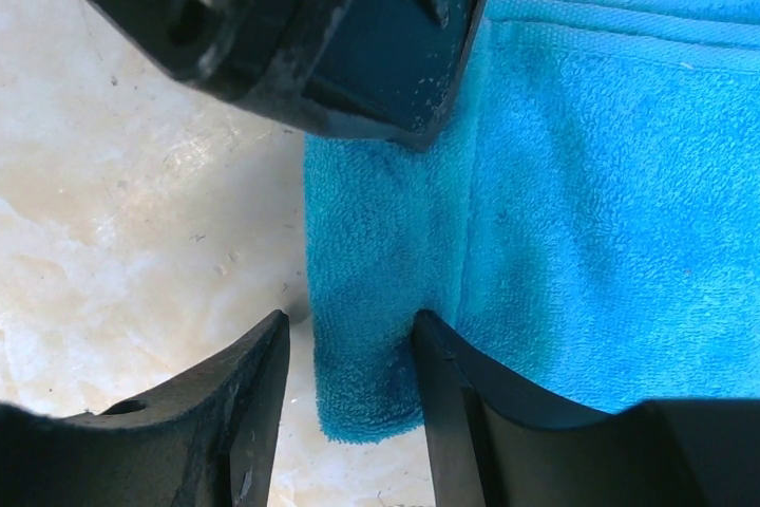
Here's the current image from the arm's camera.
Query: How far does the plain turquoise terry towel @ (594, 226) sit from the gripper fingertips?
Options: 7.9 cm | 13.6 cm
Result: 7.9 cm
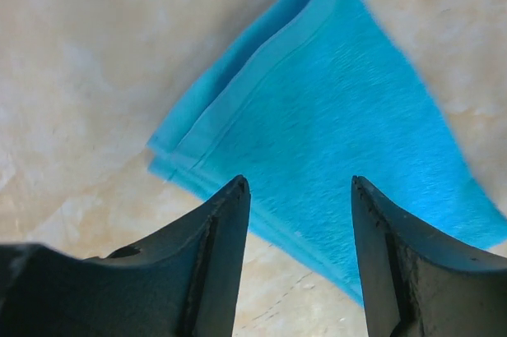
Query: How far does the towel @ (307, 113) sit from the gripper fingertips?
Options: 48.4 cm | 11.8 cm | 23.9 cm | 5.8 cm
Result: 5.8 cm
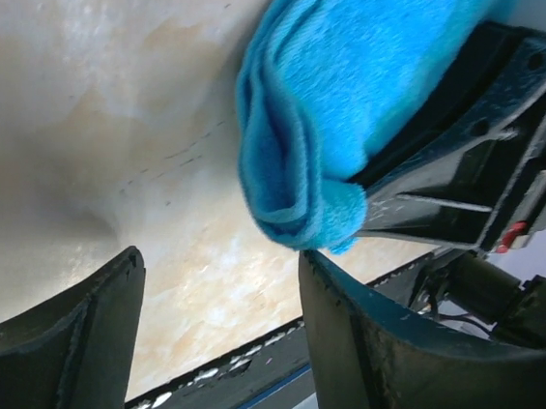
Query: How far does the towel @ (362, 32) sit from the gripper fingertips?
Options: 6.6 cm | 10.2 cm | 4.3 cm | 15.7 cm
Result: 10.2 cm
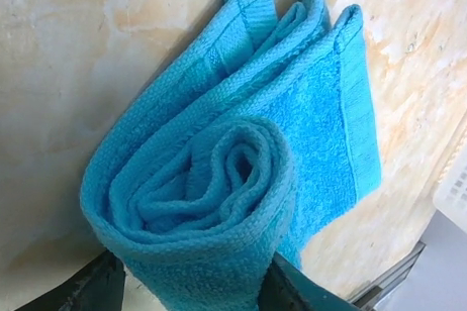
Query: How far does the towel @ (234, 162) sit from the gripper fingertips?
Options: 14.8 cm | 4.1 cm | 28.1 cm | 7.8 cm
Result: 4.1 cm
